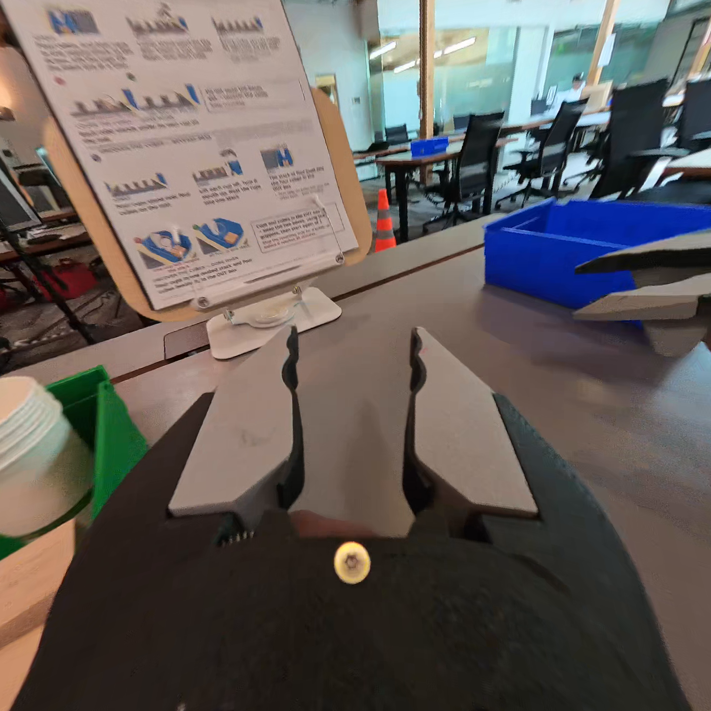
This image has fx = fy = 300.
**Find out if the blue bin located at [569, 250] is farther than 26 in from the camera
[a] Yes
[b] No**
b

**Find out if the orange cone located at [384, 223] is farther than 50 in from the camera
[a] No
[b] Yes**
b

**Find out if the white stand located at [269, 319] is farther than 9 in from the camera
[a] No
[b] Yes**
b

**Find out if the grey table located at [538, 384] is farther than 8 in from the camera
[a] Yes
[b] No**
a

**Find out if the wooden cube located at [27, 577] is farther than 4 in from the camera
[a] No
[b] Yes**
b

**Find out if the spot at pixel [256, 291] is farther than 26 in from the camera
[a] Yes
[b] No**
b

